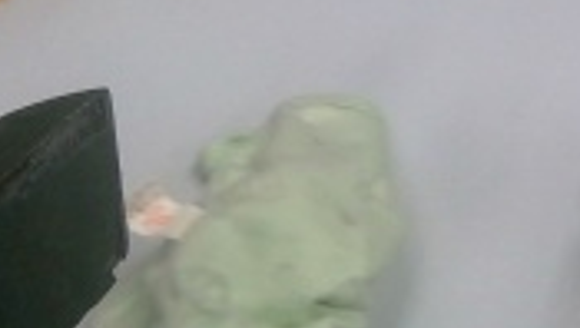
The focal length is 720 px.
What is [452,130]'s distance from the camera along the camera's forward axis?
359 mm

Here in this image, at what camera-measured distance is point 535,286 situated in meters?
0.306

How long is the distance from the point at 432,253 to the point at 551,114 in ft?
0.353

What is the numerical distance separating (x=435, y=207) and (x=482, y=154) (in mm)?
41

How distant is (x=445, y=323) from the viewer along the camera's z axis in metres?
0.298

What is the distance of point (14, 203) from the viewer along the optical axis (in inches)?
2.91

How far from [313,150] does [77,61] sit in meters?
0.160

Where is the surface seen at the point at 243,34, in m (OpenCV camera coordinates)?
(-0.025, -0.072, 0.406)

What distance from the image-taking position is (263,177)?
11.08 inches

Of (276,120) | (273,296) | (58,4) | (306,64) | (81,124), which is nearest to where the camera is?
(81,124)

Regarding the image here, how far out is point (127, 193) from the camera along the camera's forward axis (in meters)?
0.345

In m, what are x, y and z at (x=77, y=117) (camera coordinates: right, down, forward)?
(-0.023, -0.005, 0.086)

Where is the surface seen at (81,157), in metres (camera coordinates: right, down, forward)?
(-0.023, -0.001, 0.085)

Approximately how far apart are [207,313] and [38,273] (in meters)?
0.171

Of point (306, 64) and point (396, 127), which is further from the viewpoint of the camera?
point (306, 64)

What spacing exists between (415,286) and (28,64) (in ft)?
0.765

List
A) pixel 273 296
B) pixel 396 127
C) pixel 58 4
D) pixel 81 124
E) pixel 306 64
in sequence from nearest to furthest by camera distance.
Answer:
pixel 81 124 → pixel 273 296 → pixel 396 127 → pixel 306 64 → pixel 58 4

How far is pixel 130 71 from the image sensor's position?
392mm

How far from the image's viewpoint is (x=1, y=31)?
413mm

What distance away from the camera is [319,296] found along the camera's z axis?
0.840 feet

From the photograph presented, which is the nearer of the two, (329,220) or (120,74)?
(329,220)

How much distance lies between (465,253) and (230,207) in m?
0.112
